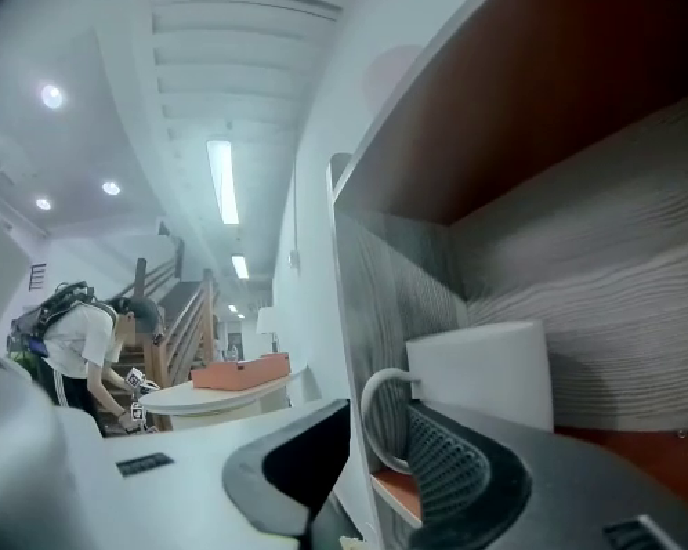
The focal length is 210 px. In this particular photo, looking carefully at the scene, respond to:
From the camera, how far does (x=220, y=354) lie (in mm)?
3815

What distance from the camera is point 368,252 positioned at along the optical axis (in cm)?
16.6

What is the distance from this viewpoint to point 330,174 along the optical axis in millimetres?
180

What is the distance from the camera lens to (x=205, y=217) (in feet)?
9.783

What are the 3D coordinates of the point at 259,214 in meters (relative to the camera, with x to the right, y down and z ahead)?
(-1.284, -0.909, 3.091)

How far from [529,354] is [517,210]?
13.0 cm

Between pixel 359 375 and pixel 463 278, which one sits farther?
pixel 463 278

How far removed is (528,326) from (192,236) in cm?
427.1

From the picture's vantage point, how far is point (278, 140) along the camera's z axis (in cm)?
192.7

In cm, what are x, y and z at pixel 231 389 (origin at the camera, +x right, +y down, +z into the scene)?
(-34.4, 32.5, 54.0)

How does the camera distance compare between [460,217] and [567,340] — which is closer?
[567,340]

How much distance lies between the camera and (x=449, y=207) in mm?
178

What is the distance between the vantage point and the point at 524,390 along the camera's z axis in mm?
79

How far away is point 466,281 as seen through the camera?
0.619 feet

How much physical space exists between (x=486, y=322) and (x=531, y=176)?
13.6cm

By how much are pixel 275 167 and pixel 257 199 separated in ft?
2.144

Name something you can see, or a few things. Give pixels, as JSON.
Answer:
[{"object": "cup", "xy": [482, 373]}]

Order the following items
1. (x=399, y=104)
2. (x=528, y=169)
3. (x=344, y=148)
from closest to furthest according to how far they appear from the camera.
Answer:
1. (x=399, y=104)
2. (x=528, y=169)
3. (x=344, y=148)
